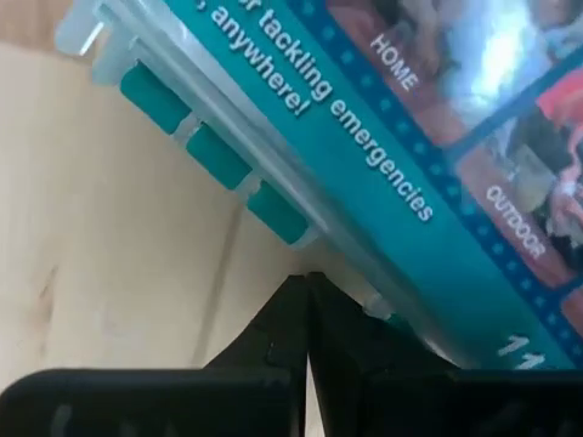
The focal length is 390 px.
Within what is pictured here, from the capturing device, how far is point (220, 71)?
6.5cm

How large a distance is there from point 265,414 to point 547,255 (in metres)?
0.066

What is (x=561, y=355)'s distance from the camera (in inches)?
3.16

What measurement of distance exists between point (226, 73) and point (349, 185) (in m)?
0.028

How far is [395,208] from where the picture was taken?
0.071 meters

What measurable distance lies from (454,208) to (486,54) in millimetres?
27

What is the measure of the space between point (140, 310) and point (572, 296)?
3.74 inches

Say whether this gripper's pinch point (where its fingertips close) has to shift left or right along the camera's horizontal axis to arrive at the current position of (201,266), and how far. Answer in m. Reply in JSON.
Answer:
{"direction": "left", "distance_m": 0.027}

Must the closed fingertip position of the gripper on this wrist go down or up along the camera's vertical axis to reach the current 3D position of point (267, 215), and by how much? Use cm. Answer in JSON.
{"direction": "up", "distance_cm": 2.0}

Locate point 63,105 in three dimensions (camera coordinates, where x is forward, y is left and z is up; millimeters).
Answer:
(85, 51, 26)

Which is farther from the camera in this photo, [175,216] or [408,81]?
[175,216]

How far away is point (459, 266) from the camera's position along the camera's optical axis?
7.5 centimetres

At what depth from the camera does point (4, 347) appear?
93mm

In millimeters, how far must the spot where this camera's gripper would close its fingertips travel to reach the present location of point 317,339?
25

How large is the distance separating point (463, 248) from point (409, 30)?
0.039m

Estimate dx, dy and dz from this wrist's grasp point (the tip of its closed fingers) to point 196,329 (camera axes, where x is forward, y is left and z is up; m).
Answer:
(-0.008, 0.029, -0.010)

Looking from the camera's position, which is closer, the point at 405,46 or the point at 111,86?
the point at 405,46

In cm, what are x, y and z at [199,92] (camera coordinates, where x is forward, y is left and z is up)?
(7.0, 1.6, 2.2)

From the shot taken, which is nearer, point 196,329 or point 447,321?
point 447,321

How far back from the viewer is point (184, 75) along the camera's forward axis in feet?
0.226

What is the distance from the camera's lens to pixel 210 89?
6.8 centimetres

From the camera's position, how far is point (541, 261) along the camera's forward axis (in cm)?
7.6

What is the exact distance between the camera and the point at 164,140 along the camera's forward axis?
0.091 metres

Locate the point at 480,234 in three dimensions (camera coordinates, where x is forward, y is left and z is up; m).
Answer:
(0.074, -0.034, -0.003)
